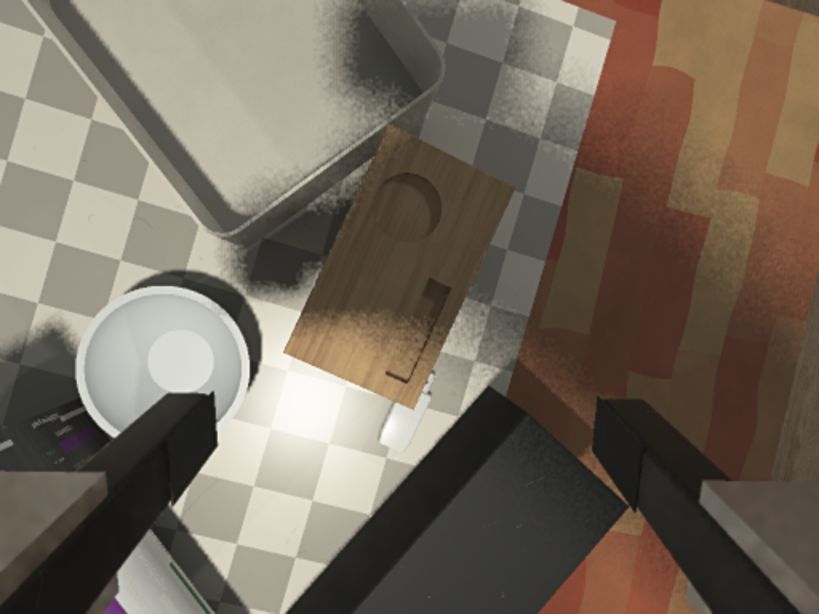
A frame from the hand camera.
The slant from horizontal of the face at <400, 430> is 0 deg.
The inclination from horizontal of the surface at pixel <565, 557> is 0 deg.
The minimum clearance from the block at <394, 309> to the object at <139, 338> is 2.3 centimeters.
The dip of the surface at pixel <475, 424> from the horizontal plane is 90 deg.
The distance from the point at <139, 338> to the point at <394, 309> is 14.5 centimeters.
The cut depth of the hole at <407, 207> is 0.3 centimeters.
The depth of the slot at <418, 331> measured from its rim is 0.5 centimeters.
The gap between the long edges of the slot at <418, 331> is 1.1 centimeters.
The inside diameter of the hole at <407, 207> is 3.0 centimeters.
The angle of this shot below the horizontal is 83 deg.
